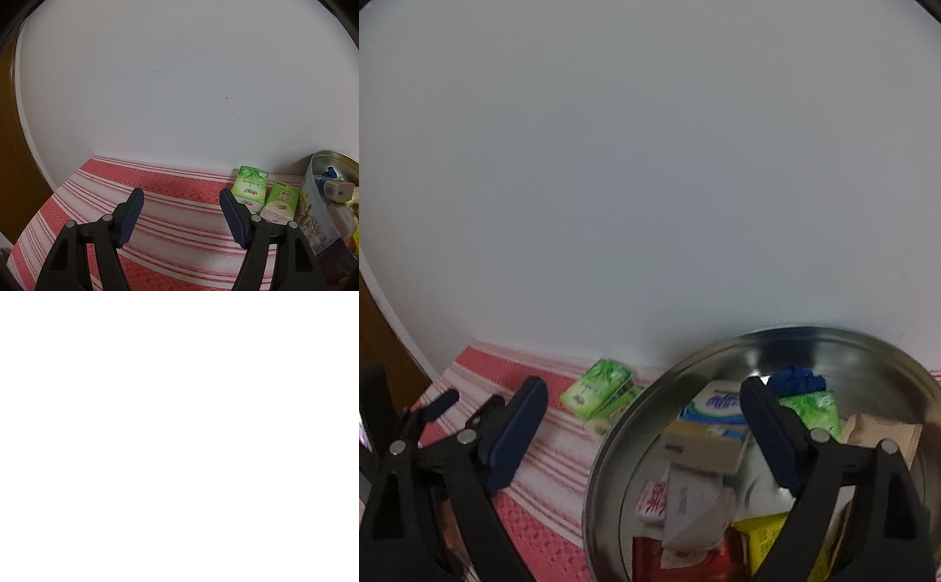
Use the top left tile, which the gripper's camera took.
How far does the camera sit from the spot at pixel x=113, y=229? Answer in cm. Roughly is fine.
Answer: 7 centimetres
